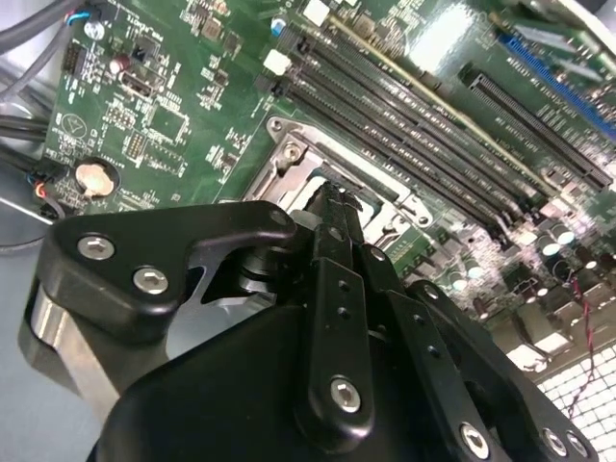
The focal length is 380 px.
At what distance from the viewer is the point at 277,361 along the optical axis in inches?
2.82

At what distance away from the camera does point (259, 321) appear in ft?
0.26

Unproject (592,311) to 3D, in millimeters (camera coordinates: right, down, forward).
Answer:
(167, 48, 220)

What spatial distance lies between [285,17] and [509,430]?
0.510 feet

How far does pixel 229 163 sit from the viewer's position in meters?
0.20

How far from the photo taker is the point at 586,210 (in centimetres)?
20.0

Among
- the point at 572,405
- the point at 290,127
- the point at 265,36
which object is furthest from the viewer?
the point at 572,405

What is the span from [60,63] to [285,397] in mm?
201

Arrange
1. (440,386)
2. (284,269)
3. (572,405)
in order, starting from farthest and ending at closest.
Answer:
(572,405) > (284,269) > (440,386)

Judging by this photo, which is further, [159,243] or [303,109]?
[303,109]

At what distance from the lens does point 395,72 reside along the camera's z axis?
163 millimetres

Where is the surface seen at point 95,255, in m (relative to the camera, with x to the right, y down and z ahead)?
(-0.038, 0.005, 0.069)

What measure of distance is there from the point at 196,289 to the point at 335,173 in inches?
4.63

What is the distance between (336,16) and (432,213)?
10.9 centimetres

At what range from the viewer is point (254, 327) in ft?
0.25

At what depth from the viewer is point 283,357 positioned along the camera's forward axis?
7.3 centimetres

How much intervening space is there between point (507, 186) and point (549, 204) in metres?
0.02

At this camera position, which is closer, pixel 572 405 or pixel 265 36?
pixel 265 36

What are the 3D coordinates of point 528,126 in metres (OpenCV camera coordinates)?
(0.098, -0.045, 0.166)

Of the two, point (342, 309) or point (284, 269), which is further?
point (284, 269)

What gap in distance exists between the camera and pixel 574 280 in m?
0.20

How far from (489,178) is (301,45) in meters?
0.11

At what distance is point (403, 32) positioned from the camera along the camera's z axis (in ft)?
0.52
